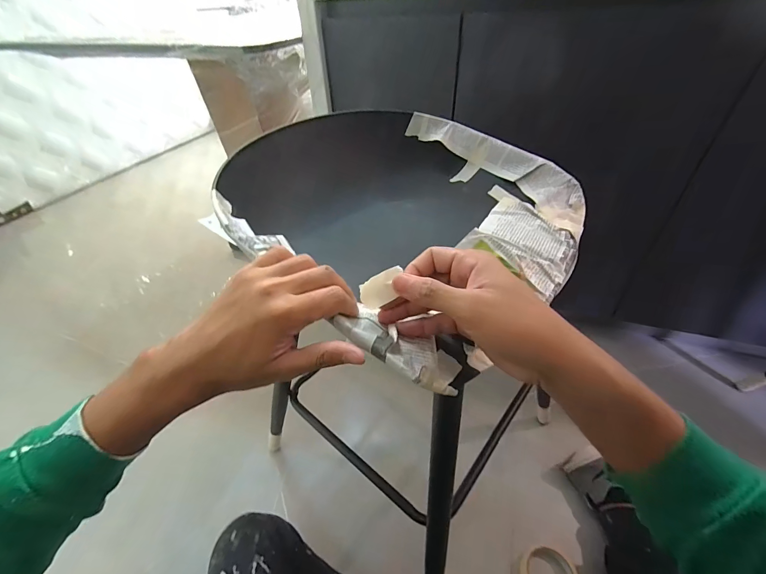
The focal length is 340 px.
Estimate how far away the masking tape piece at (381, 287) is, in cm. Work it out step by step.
Endpoints: (359, 294), (403, 270)
True size ≈ 3.9 cm
Apparent size = sqrt((403 - 359)^2 + (294 - 270)^2) = 50 px
Depth = focal length * true size / apparent size = 340 * 3.9 / 50 = 26.5 cm
